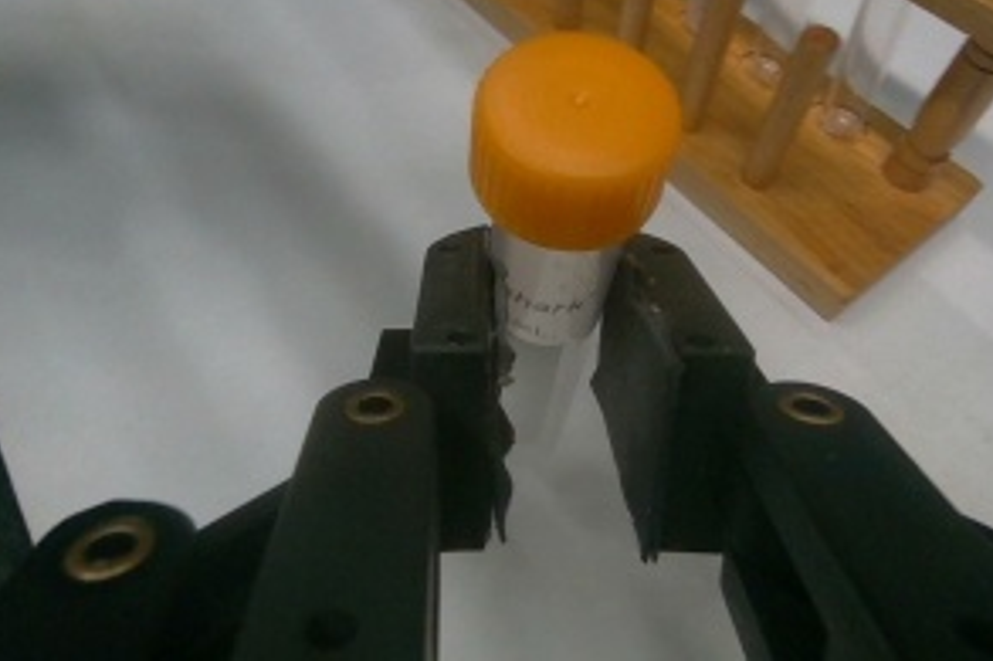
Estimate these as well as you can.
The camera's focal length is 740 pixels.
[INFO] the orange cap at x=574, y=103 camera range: 5.9 centimetres
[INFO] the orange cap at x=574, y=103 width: 1.6 centimetres
